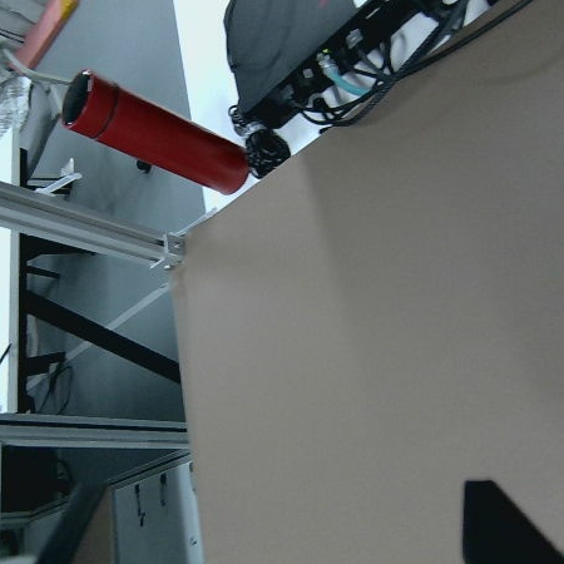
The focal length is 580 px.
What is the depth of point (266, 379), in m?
0.60
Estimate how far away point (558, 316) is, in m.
0.40
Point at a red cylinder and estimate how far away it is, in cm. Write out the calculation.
Position in the image: (100, 109)
Edges: (66, 93), (243, 181)
Span in the image = √((243 − 66)² + (181 − 93)²) = 198 px
Real span ≈ 23.5 cm
Depth = focal length × real span / span in the image = 580 × 23.5 / 198 = 68.8 cm
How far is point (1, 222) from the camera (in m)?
0.63
